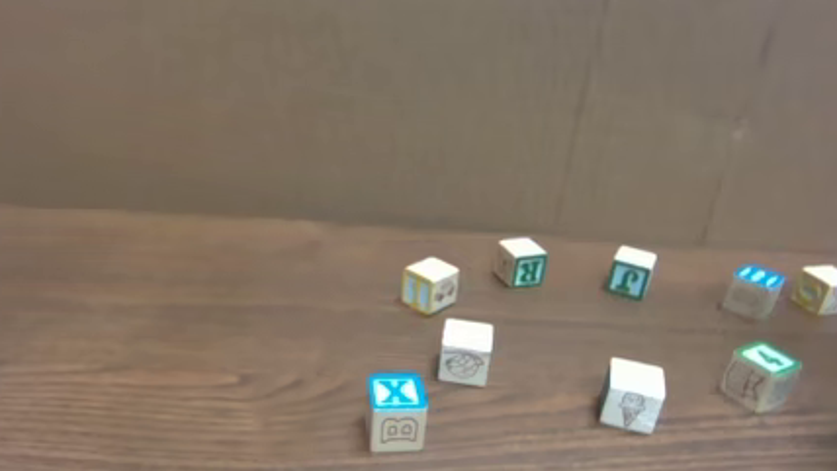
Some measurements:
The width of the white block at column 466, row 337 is 3.0cm.
